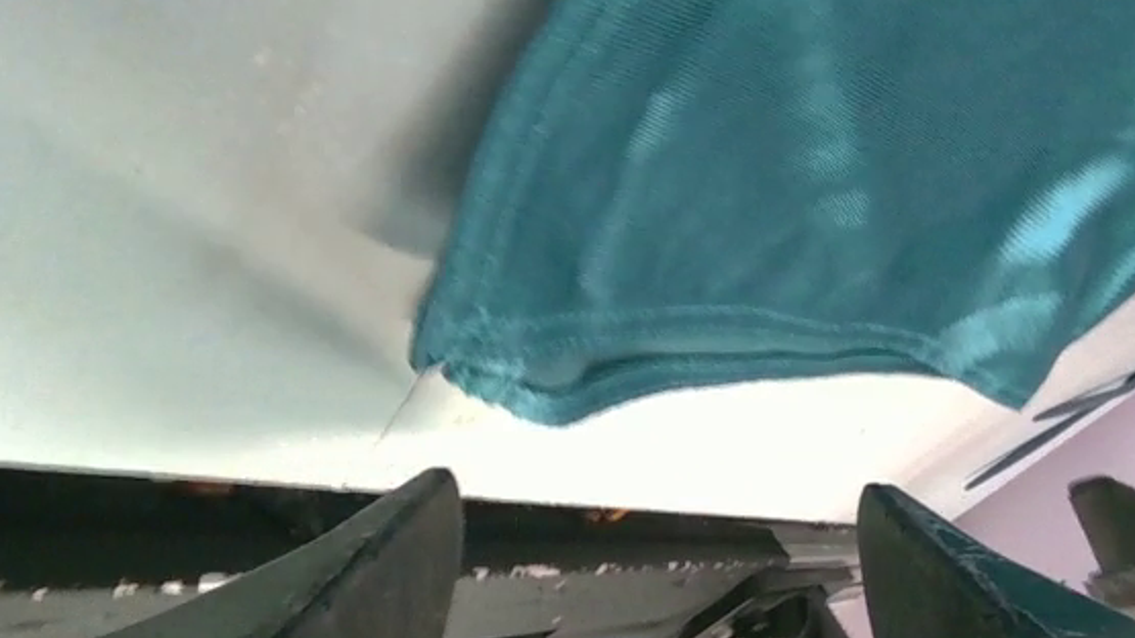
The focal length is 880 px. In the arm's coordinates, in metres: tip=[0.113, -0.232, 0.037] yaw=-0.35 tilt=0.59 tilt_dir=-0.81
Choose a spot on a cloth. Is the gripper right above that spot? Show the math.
Cloth: at (876, 131)
Spot straight below the gripper: (581, 386)
Offset right in the image ≈ 0.063 m
Offset up in the image ≈ 0.026 m
Image right, in the arm's axes = (cos(yaw), sin(yaw)) = (cos(-0.35), sin(-0.35)) = (0.939, -0.343)
Image up, in the arm's axes = (-sin(yaw), cos(yaw)) = (0.343, 0.939)
Move = offset right · image right + offset up · image up = 0.063 · (0.939, -0.343) + 0.026 · (0.343, 0.939) = (0.068, 0.003) m
Target = tip + move = (0.113, -0.232) + (0.068, 0.003) = (0.181, -0.229) m
Distance to move = √(0.068² + 0.003²) = 0.068 m
Lined up (within 0.02 m)? 0.068 ≥ 0.02, so no
